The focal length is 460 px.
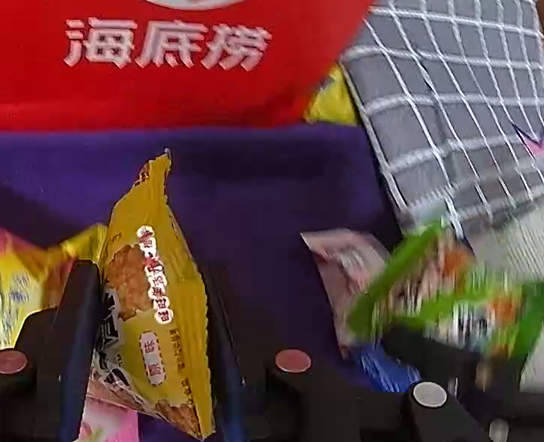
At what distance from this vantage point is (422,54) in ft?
1.073

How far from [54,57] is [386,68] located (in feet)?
0.687

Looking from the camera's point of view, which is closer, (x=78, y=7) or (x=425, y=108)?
(x=78, y=7)

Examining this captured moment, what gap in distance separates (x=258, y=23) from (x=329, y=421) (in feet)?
0.576

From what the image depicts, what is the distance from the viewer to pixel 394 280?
0.183 metres

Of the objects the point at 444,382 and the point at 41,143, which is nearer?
the point at 444,382

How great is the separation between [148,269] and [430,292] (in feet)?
0.379

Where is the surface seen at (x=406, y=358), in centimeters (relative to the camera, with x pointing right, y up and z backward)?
(5.4, -5.3, -16.8)

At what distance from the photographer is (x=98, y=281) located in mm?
104

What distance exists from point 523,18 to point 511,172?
0.214 m

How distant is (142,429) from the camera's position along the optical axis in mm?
187

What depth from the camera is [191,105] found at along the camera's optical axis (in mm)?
230

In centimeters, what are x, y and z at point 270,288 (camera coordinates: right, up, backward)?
(0.0, -3.6, -25.0)

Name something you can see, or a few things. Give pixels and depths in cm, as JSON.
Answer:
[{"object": "grey checked fabric box", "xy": [463, 86], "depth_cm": 34.4}, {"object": "yellow snack packet", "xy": [156, 297], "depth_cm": 9.4}, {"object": "purple cloth", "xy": [275, 191], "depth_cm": 27.7}]

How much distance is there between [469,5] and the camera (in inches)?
14.70

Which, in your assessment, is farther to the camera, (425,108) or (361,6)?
(425,108)

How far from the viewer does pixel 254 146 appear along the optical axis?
0.258m

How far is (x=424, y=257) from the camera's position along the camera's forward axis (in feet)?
0.596
